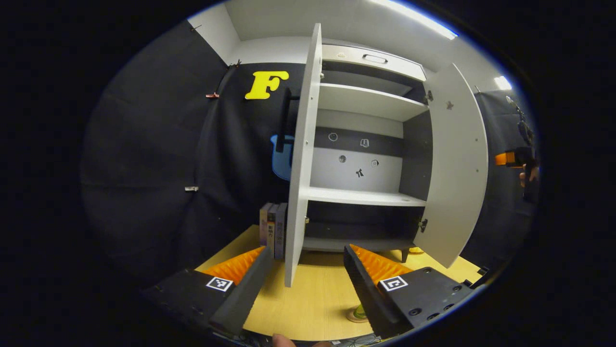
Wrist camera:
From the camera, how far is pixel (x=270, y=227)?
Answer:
601 millimetres or so.
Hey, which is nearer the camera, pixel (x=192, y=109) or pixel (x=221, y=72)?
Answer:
It's pixel (x=192, y=109).
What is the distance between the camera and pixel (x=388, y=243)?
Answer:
Maybe 501 millimetres.
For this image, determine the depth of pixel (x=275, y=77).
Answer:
Its depth is about 911 millimetres.
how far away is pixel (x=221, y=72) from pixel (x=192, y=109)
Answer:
Straight line: 466 millimetres.
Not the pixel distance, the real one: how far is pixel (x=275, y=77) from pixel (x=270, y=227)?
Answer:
It comes to 1127 millimetres.
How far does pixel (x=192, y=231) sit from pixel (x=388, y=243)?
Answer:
Around 1129 millimetres, point to point.
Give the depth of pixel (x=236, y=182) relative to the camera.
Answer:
Roughly 963 millimetres from the viewpoint.
